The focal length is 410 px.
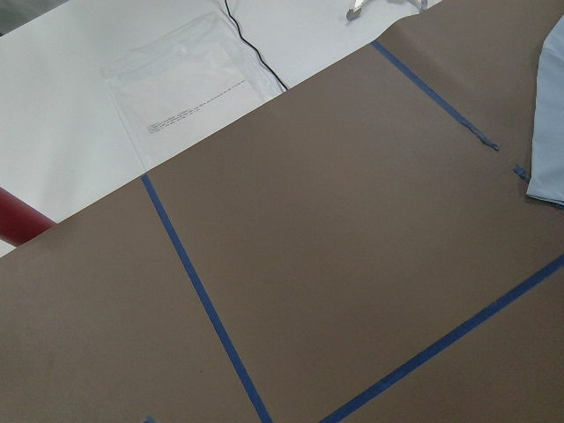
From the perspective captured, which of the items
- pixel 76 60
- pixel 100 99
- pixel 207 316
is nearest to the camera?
pixel 207 316

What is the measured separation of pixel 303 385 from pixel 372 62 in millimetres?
461

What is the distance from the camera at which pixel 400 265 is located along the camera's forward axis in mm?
470

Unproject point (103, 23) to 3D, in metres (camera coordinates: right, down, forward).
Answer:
(-0.409, -0.436, 0.934)

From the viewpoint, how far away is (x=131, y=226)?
0.56 m

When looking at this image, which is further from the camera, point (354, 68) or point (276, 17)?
point (276, 17)

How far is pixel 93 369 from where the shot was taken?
47.6cm

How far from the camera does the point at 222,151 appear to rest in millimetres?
587

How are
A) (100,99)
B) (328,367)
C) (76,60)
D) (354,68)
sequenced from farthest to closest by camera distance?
(76,60), (100,99), (354,68), (328,367)

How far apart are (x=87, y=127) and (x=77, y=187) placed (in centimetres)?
13.5

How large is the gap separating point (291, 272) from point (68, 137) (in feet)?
1.89

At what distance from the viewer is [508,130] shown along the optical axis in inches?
20.64

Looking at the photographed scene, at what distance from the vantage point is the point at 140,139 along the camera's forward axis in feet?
2.51

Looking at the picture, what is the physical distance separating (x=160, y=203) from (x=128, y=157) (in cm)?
23.7

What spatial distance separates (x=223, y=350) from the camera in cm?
46.2

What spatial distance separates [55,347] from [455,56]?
660 mm

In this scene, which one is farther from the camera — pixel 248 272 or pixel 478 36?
pixel 478 36

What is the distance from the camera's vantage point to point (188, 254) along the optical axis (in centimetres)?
52.3

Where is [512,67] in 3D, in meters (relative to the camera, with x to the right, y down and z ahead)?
(0.319, -0.203, 0.567)

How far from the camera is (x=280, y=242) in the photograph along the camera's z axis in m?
0.51

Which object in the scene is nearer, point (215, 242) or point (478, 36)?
point (215, 242)

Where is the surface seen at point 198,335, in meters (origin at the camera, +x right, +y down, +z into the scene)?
(-0.097, 0.140, 0.474)

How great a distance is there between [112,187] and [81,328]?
0.30 metres
